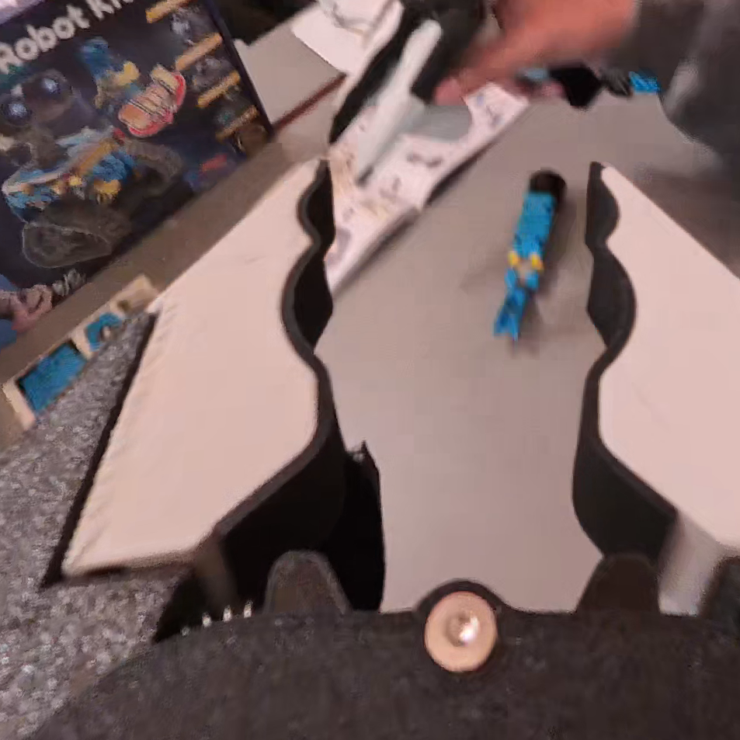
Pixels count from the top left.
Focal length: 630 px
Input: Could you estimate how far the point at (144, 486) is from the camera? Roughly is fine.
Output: 76 mm
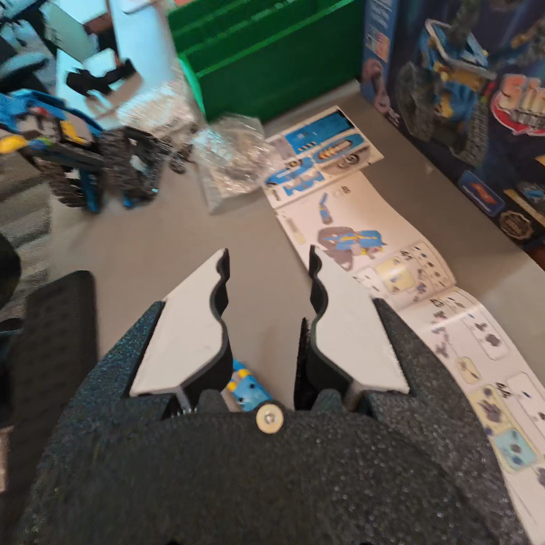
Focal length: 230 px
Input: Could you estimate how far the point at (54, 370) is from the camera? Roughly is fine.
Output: 273 mm
